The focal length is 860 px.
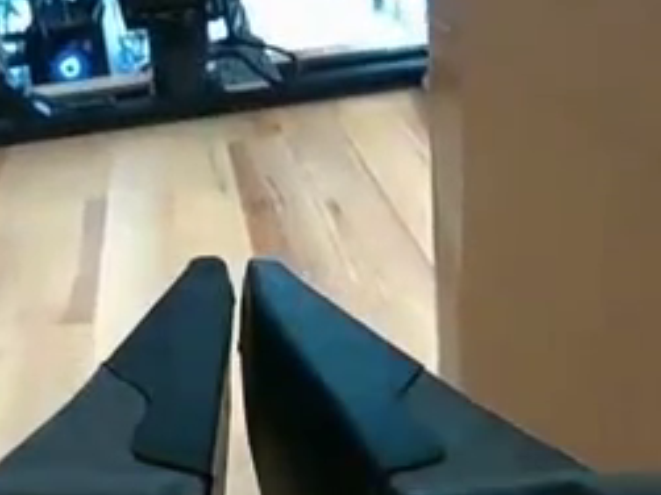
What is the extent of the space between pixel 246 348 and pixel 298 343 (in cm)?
1.8

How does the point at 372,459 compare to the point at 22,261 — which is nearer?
the point at 372,459

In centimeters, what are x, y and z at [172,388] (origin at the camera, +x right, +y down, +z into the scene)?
(-1.3, 1.1, 7.0)

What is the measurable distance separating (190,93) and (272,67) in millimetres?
74

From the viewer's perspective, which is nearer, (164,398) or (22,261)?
(164,398)

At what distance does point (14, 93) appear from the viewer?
66.9 centimetres

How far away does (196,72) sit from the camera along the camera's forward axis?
68.8cm

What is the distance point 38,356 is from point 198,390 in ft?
1.231

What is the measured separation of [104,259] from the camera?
0.500 meters

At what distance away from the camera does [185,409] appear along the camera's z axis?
6.7cm

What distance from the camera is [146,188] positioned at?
58.3 centimetres

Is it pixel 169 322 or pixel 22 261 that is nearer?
pixel 169 322

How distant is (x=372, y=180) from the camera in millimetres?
573

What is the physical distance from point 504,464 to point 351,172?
0.529m

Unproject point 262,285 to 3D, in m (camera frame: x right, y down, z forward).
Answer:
(-0.008, 0.004, 0.095)

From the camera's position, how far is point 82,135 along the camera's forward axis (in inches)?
27.11

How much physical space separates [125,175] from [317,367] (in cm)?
55.8

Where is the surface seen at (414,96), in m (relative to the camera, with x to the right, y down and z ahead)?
(0.066, -0.125, 0.711)

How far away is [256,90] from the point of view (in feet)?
2.309

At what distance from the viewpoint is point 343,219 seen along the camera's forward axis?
0.526 m
